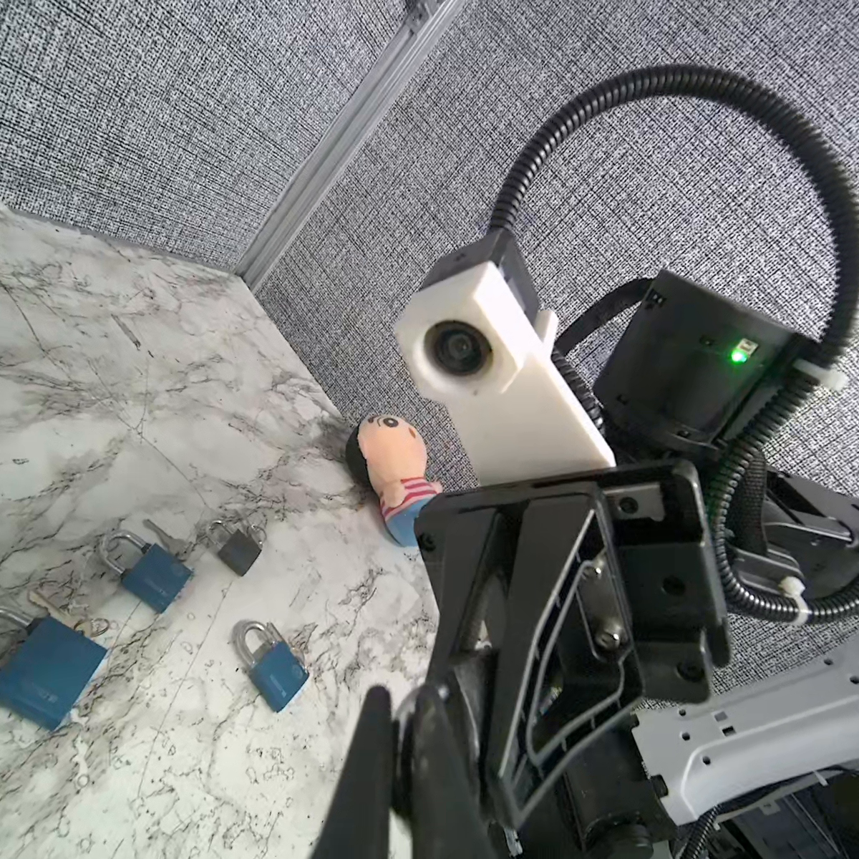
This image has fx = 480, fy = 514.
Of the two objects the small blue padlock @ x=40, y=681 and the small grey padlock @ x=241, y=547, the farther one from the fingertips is the small grey padlock.
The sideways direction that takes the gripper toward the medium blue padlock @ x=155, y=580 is left.
